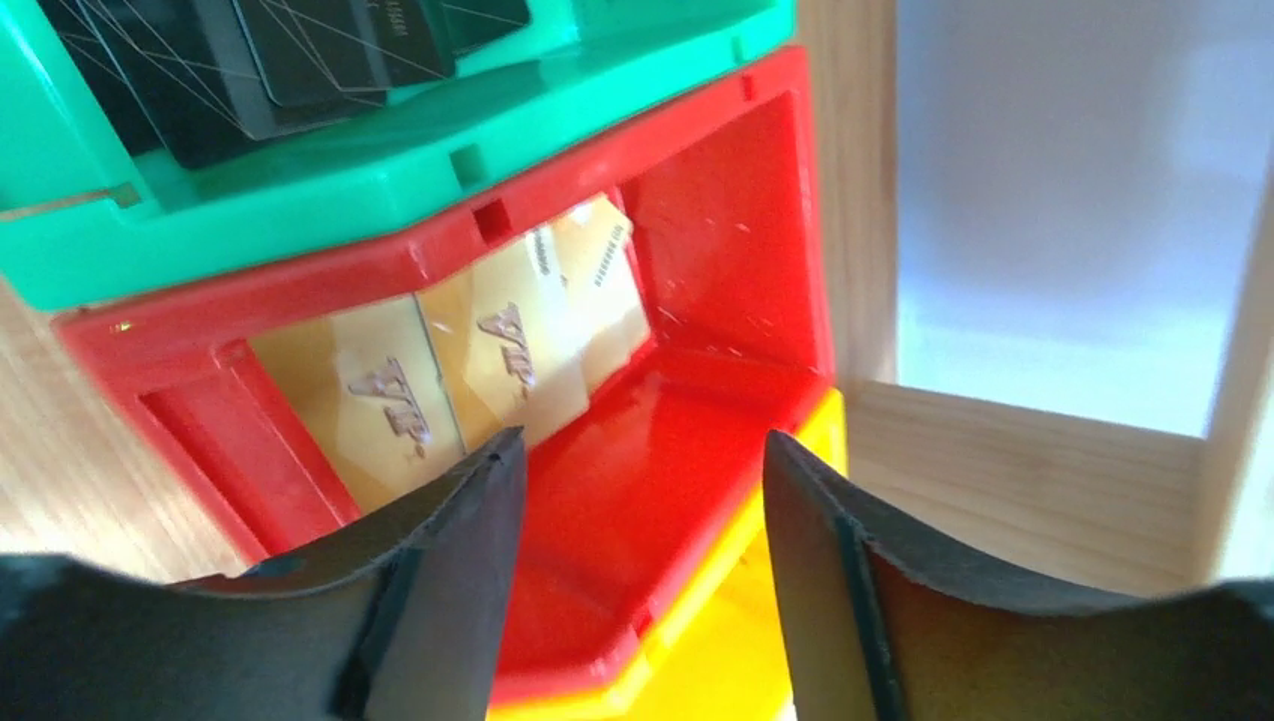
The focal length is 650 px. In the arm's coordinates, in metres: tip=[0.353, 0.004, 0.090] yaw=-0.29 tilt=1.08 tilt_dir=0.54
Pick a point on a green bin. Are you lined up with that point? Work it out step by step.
Green bin: pixel (376, 165)
Going straight down, the gripper lands at: (443, 394)
Error right in the picture ≈ -0.059 m
Error up in the picture ≈ 0.055 m
Picture right, in the arm's axes = (cos(yaw), sin(yaw)) = (cos(-0.29), sin(-0.29)) = (0.958, -0.286)
Picture up, in the arm's axes = (-sin(yaw), cos(yaw)) = (0.286, 0.958)
Move = error right * picture right + error up * picture up = -0.059 * (0.958, -0.286) + 0.055 * (0.286, 0.958) = (-0.041, 0.070) m
Goal = tip + move = (0.353, 0.004) + (-0.041, 0.070) = (0.312, 0.074) m
Length of the move = sqrt((-0.041)^2 + 0.070^2) = 0.081 m
Lined up (within 0.02 m)? 0.081 >= 0.02, so no
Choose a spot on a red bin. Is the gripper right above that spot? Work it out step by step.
Red bin: pixel (723, 254)
Going straight down, the gripper lands at: (443, 394)
Error right in the picture ≈ 0.086 m
Error up in the picture ≈ 0.042 m
Picture right, in the arm's axes = (cos(yaw), sin(yaw)) = (cos(-0.29), sin(-0.29)) = (0.958, -0.286)
Picture up, in the arm's axes = (-sin(yaw), cos(yaw)) = (0.286, 0.958)
Move = error right * picture right + error up * picture up = 0.086 * (0.958, -0.286) + 0.042 * (0.286, 0.958) = (0.094, 0.016) m
Goal = tip + move = (0.353, 0.004) + (0.094, 0.016) = (0.447, 0.020) m
Length of the move = sqrt(0.094^2 + 0.016^2) = 0.095 m
Lined up (within 0.02 m)? 0.095 >= 0.02, so no
